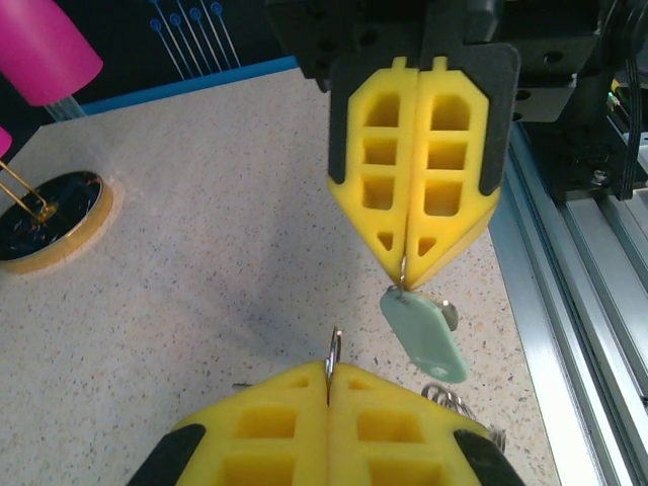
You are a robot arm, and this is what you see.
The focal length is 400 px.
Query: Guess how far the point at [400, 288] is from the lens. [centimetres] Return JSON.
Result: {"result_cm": 11.9}
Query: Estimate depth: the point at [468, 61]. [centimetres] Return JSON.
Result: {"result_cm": 10.5}
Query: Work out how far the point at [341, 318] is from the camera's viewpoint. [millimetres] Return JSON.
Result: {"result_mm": 307}
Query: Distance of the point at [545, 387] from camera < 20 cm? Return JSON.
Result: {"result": false}
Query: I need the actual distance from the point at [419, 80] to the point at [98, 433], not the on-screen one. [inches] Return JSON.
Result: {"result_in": 13.0}
